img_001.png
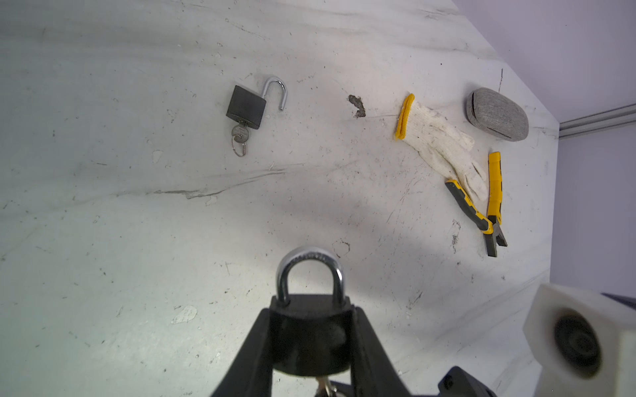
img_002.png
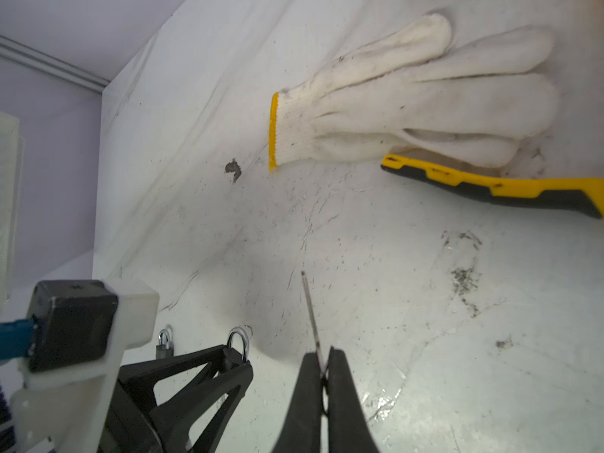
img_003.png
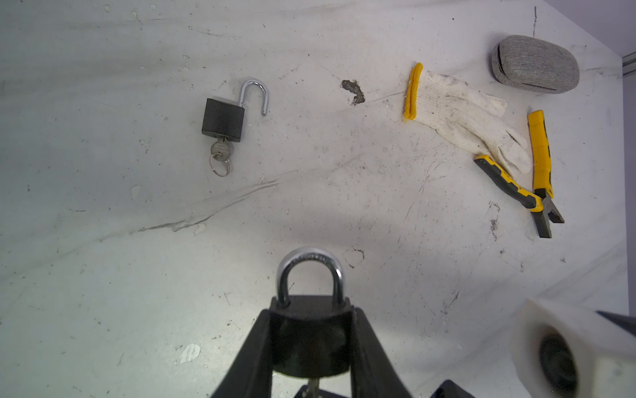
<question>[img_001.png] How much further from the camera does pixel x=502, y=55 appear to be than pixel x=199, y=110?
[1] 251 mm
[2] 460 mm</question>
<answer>1</answer>
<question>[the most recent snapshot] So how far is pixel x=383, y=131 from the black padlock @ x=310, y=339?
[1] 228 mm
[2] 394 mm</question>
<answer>1</answer>
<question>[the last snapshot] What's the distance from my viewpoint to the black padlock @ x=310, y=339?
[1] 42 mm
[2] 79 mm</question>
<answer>2</answer>
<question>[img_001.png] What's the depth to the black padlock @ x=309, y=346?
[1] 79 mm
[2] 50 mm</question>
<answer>1</answer>
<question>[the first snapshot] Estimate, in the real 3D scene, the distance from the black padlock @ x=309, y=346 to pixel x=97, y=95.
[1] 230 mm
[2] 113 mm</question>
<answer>1</answer>
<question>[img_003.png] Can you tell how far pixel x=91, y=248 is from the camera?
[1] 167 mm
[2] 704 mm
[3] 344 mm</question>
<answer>1</answer>
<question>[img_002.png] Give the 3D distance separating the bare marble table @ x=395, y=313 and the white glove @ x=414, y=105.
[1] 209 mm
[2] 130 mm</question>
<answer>2</answer>
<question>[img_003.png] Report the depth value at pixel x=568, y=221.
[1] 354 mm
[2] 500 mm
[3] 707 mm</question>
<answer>1</answer>
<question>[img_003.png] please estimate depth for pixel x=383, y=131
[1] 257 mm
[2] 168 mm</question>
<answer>1</answer>
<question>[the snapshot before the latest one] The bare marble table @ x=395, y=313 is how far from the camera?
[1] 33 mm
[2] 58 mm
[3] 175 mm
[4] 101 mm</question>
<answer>3</answer>
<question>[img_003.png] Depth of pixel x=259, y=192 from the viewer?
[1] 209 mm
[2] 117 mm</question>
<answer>1</answer>
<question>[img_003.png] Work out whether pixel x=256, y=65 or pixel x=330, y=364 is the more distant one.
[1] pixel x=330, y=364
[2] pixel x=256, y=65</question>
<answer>2</answer>
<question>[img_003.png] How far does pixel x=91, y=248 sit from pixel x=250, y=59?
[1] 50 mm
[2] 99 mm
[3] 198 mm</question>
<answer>3</answer>
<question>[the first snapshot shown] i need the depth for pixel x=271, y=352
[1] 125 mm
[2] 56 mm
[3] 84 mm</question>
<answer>3</answer>
